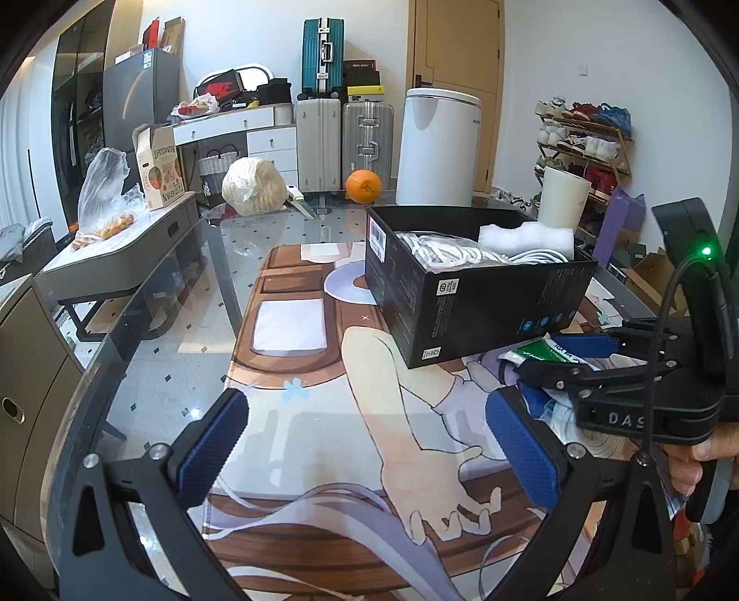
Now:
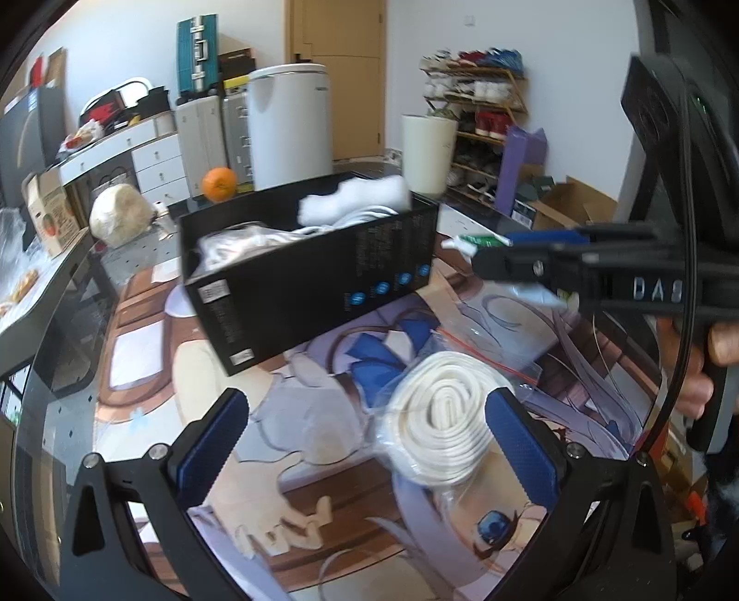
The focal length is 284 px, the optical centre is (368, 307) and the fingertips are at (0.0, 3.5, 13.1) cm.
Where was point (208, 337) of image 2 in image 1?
[414, 327]
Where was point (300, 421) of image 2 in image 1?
[479, 420]
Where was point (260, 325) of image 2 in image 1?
[461, 328]
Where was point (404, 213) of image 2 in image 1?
[576, 263]
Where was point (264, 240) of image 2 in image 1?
[481, 254]
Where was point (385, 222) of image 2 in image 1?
[566, 267]
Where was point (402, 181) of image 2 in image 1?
[571, 234]
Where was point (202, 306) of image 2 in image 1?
[429, 297]
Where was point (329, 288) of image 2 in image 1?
[517, 311]
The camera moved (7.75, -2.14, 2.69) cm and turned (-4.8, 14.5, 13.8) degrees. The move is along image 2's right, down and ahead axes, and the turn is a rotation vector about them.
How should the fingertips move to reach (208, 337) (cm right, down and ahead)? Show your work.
Match in image 1: (414, 327)
Lens distortion: too large to triangulate
Estimated depth ≈ 14.1 cm
Right of the camera ≈ -9.0 cm
Down from the camera ≈ 1.7 cm
From the fingertips = (right, down, depth) − fingertips = (-9.0, 1.7, 14.1) − (0.0, 3.5, 13.1) = (-9.0, -1.8, 1.0) cm
Between the fingers? no
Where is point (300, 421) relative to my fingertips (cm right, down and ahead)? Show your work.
Match in image 1: (479, 420)
Lens distortion: too large to triangulate
Estimated depth ≈ 14.6 cm
Right of the camera ≈ -3.8 cm
Down from the camera ≈ 6.4 cm
From the fingertips = (right, down, depth) − fingertips = (-3.8, 6.4, 14.6) − (0.0, 3.5, 13.1) = (-3.8, 2.9, 1.5) cm
Between the fingers? no
